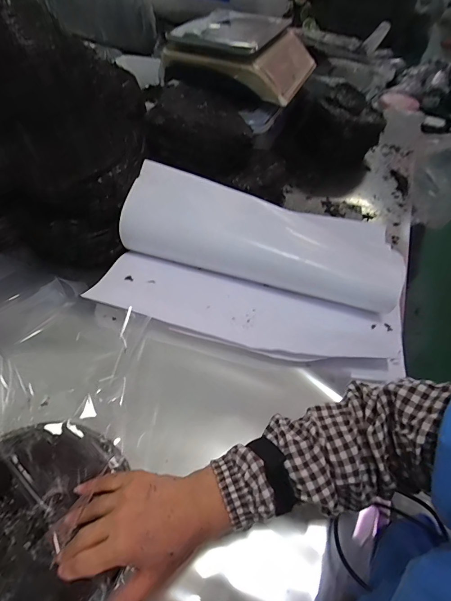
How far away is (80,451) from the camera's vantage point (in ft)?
1.236

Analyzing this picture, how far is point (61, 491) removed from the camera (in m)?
0.364

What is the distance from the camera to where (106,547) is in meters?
0.293

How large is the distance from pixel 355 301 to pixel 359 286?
0.091ft

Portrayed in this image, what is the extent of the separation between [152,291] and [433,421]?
1.523ft

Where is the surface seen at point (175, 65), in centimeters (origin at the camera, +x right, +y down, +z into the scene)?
(-11.9, -56.3, 82.8)

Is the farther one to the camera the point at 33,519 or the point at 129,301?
the point at 129,301

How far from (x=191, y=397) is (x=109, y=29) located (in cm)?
133.3

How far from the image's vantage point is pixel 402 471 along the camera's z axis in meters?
0.338

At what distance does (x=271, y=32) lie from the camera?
99.2 cm

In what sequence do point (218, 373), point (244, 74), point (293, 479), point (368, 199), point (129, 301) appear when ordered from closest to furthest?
point (293, 479) < point (218, 373) < point (129, 301) < point (244, 74) < point (368, 199)

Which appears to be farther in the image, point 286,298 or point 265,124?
point 265,124

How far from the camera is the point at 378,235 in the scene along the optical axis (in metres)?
0.769

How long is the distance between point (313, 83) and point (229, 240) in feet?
2.324

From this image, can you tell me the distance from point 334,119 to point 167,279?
0.716 m

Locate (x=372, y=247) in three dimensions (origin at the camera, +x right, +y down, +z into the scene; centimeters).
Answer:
(29.8, -10.9, 70.3)

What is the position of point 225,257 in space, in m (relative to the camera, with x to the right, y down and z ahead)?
(0.000, -0.081, 0.650)

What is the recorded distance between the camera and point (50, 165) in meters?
0.657

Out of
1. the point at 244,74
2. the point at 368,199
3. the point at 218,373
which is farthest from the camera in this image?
the point at 368,199

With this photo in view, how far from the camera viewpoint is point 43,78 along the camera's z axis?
60.8 centimetres

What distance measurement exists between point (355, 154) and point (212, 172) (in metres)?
0.551

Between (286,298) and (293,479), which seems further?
(286,298)

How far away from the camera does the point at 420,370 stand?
1.419 metres
